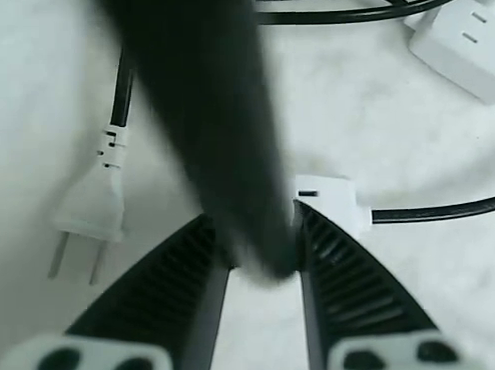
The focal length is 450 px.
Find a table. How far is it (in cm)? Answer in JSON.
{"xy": [19, 29], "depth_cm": 17.8}
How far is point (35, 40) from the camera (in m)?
0.18
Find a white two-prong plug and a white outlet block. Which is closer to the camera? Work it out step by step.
White two-prong plug: pixel (90, 206), depth: about 15.8 cm
White outlet block: pixel (473, 48), depth: about 19.1 cm
Depths: 15.8 < 19.1
Answer: white two-prong plug
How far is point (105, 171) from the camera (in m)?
0.16
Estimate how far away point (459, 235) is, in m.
0.19
